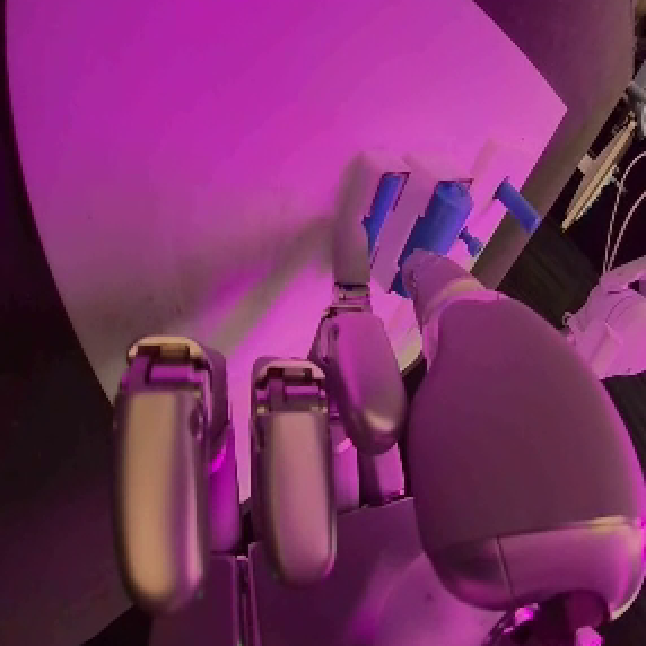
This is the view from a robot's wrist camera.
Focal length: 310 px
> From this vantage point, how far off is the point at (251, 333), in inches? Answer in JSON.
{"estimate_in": 6.1}
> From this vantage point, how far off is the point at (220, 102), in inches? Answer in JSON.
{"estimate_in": 3.0}
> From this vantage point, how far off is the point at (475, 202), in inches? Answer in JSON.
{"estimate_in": 8.5}
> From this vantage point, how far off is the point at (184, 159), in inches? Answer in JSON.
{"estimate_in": 3.2}
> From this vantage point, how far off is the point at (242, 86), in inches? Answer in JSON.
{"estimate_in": 3.0}
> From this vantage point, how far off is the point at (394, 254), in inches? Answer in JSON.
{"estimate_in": 6.3}
